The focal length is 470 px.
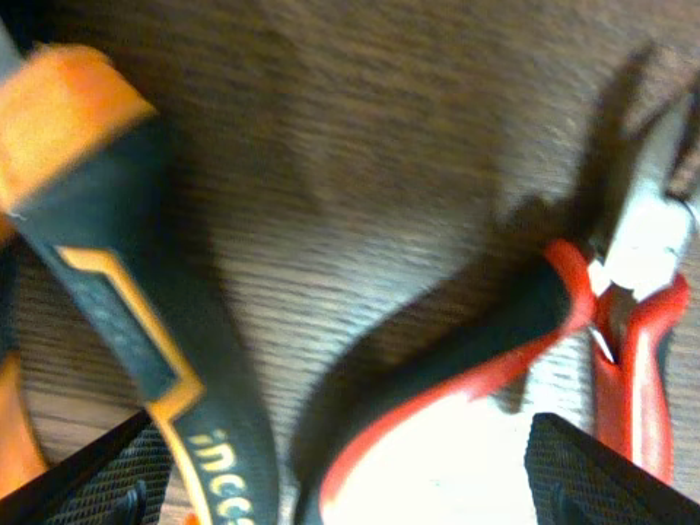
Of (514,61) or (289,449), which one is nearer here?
(514,61)

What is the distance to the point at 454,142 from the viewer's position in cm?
7.7

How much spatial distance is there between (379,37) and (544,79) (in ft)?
0.088

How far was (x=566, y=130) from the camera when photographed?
0.078 meters

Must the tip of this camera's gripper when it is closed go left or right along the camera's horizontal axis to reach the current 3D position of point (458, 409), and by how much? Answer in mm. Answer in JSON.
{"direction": "right", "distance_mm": 22}

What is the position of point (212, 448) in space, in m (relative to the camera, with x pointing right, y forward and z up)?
(-0.022, 0.076, -0.030)

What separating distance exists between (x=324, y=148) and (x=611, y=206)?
4.7cm

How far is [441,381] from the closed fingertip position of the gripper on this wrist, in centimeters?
2.4

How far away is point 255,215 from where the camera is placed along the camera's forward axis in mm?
81

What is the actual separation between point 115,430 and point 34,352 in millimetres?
27

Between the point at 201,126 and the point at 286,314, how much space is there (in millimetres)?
37

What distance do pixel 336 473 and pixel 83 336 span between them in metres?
0.056

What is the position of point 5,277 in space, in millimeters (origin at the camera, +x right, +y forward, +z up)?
(-54, 73, -2)

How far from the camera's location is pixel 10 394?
0.084 metres

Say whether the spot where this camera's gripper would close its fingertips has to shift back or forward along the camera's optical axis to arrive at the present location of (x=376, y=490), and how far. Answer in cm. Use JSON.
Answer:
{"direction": "forward", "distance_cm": 1.8}

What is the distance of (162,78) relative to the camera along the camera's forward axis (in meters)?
0.071

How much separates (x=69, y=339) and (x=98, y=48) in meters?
0.054

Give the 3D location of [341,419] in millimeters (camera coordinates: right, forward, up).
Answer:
(-2, 102, -34)

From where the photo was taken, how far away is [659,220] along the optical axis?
0.245ft

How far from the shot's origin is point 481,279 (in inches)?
3.49

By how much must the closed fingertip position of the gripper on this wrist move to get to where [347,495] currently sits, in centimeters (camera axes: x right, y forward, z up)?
(0.1, 0.1, -1.3)

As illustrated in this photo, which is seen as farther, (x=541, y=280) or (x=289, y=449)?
(x=289, y=449)

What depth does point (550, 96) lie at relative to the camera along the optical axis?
75 mm

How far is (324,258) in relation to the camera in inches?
3.37

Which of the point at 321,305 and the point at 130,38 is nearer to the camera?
the point at 130,38
